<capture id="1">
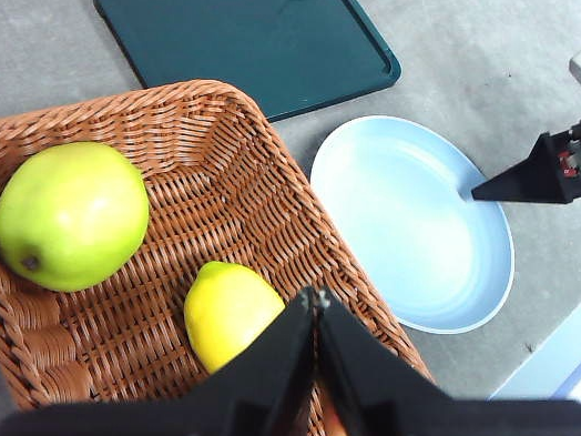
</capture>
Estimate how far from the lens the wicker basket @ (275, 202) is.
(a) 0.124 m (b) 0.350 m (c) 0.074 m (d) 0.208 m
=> (b)
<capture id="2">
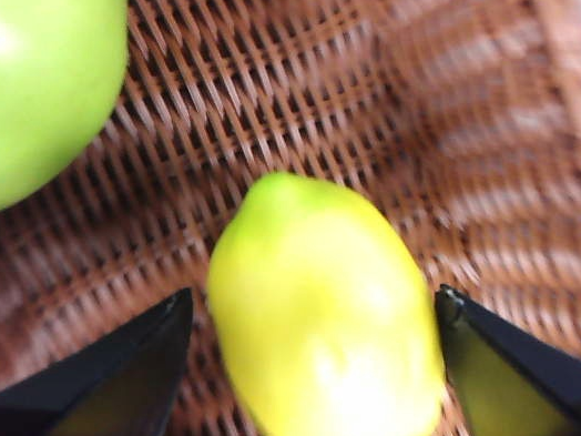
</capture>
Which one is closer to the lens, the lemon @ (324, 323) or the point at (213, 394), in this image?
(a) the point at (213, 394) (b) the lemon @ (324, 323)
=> (b)
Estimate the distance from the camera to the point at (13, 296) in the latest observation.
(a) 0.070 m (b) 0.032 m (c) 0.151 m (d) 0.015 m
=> (c)
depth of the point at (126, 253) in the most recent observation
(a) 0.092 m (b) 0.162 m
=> (b)
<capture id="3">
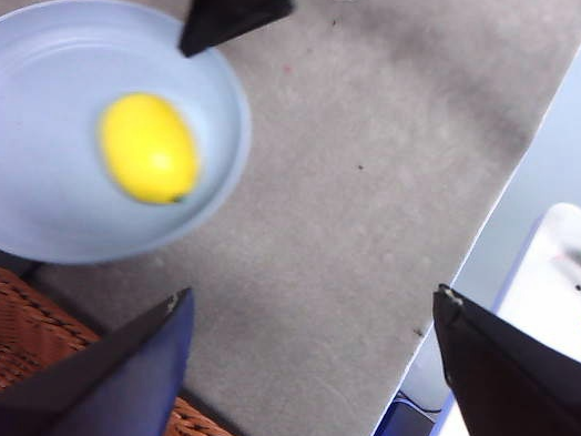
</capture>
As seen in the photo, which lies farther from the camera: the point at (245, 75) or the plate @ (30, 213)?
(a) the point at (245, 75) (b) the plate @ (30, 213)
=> (a)
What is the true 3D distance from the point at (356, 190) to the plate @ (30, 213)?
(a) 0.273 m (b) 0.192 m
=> (a)
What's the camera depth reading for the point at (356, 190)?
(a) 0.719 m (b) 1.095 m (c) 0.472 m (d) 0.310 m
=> (c)
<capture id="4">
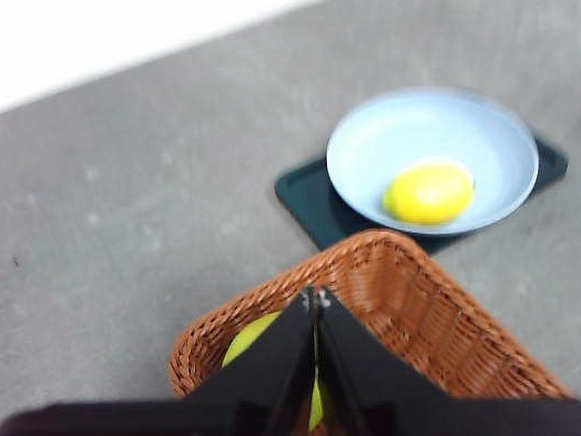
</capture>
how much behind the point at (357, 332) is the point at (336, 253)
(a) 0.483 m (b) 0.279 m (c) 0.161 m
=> (b)
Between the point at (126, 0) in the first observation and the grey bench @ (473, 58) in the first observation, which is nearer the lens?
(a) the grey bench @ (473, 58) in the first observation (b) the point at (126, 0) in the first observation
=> (b)
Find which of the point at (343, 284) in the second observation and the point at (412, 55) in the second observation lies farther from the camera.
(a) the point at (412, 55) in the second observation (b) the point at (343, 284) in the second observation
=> (a)
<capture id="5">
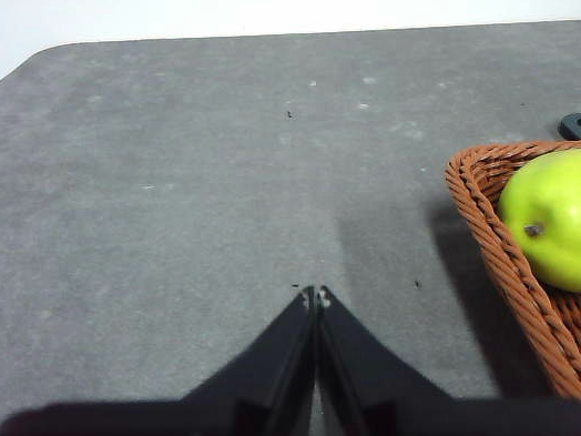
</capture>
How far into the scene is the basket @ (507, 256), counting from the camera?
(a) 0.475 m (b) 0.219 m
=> (b)
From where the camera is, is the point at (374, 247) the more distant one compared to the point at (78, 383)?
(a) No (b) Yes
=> (b)
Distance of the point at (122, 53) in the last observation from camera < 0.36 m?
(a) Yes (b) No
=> (b)
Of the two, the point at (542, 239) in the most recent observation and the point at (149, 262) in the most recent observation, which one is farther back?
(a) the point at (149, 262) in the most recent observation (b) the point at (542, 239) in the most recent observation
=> (a)
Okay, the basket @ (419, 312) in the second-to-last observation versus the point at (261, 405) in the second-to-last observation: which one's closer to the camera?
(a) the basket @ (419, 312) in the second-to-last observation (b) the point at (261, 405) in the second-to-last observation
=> (b)
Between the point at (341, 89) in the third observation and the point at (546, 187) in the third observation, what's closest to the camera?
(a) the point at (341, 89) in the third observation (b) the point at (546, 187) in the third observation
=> (a)
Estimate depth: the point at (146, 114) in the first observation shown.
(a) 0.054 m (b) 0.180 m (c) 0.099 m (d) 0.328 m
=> (d)
